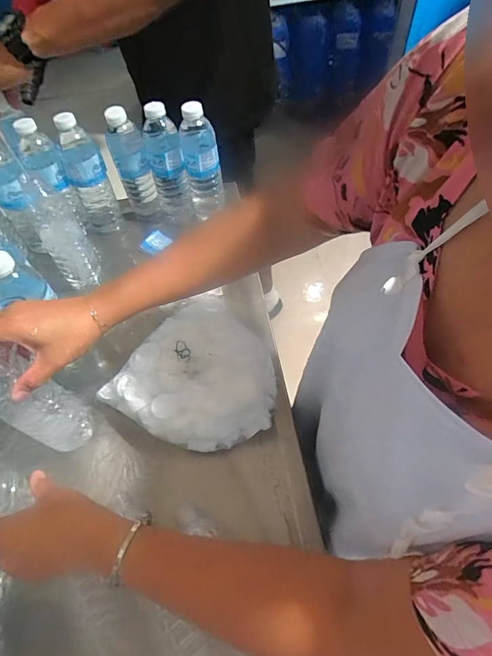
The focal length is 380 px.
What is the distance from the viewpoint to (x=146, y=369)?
0.528 m

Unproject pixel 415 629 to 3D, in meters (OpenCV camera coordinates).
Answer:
(0.106, 0.189, 0.241)

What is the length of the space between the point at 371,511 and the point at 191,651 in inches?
8.70

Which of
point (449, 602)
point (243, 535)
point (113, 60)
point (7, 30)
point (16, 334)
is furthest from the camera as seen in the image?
point (113, 60)

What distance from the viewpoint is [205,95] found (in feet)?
3.422

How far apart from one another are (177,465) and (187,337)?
0.566 feet

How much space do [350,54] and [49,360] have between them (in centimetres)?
150.3

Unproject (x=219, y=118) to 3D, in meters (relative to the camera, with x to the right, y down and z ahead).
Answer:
(-0.078, -0.625, 1.143)

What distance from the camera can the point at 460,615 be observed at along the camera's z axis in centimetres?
20.6

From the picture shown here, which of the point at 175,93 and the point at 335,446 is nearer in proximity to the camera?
the point at 335,446

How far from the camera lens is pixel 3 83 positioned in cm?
60.8

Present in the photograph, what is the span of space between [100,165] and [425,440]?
0.647 m

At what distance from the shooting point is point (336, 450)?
0.381 metres

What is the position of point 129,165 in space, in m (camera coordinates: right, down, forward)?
(-0.199, -0.277, 0.653)

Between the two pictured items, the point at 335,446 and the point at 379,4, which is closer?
the point at 335,446

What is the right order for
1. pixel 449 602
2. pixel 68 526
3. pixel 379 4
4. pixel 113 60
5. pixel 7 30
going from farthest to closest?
pixel 379 4, pixel 113 60, pixel 7 30, pixel 68 526, pixel 449 602

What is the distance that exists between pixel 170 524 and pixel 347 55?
5.052 ft

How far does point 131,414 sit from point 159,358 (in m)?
0.083

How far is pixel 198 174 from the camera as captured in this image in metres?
0.651

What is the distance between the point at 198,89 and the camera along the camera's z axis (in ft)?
3.315

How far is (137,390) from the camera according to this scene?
1.640 feet

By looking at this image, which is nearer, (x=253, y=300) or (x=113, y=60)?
(x=253, y=300)

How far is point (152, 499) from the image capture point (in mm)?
470
